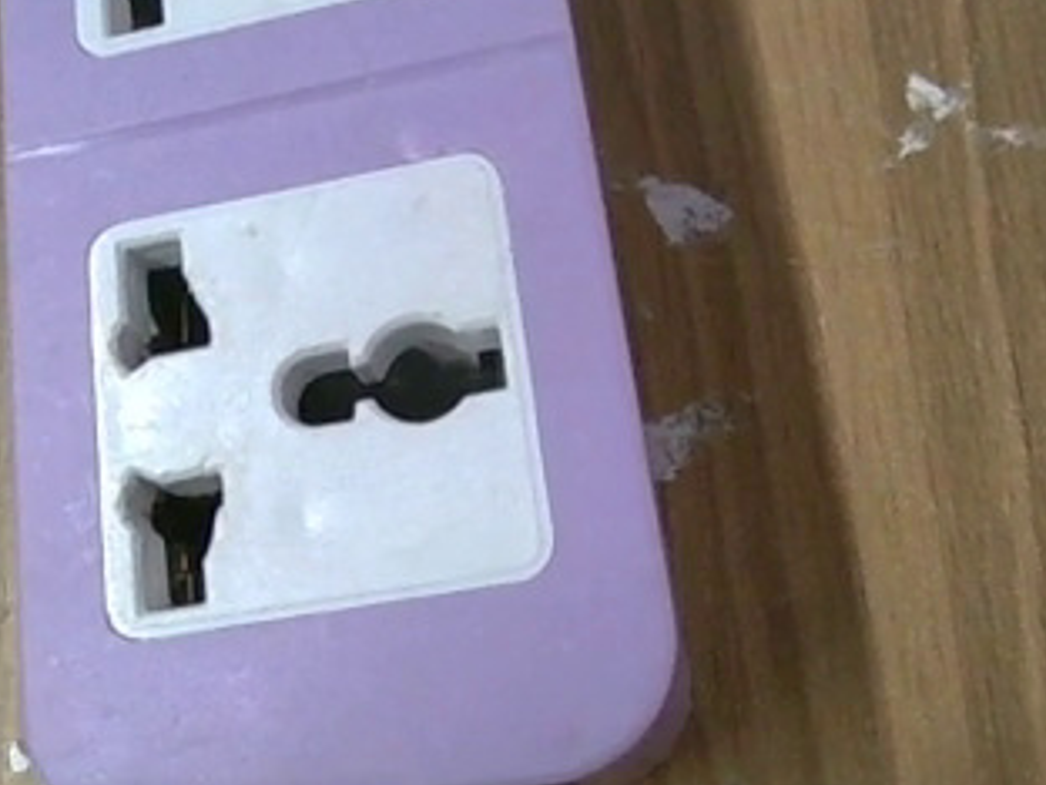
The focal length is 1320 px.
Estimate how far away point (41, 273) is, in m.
0.105
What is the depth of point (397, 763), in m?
0.090
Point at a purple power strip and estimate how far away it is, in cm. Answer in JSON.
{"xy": [538, 679], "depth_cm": 9.0}
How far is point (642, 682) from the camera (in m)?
0.088
